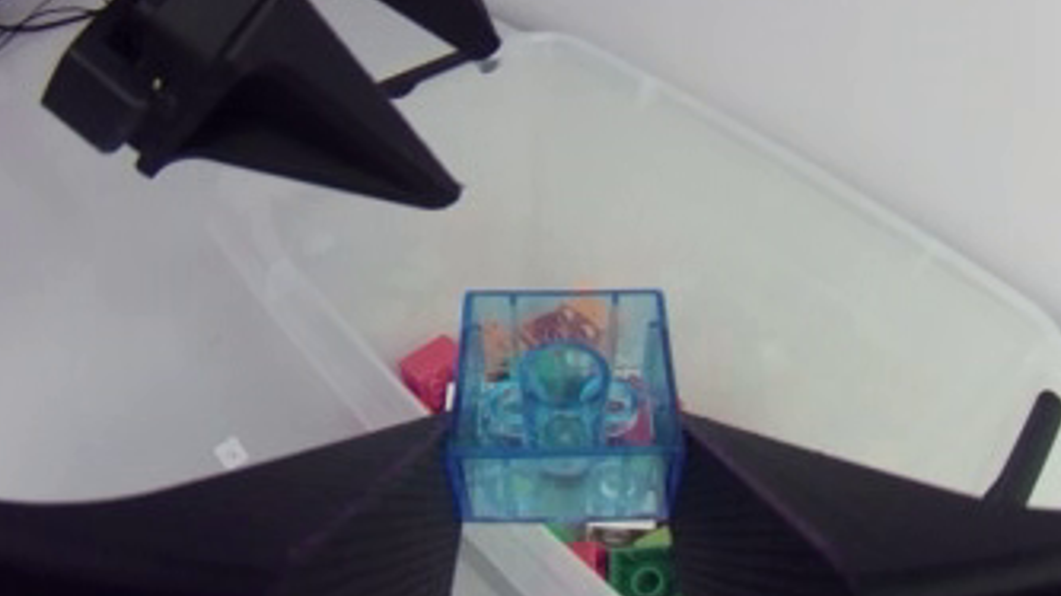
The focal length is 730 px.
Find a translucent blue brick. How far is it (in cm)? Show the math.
Pixel: (565, 422)
Endpoints: (457, 406), (677, 406)
Span in pixels = 677 − 457 = 220 px
Real span ≈ 3.2 cm
Distance from the camera = focal length × real span ÷ span in pixels = 730 × 3.2 ÷ 220 = 10.6 cm
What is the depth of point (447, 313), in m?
0.386
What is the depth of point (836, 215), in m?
0.271
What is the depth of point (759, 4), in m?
0.545
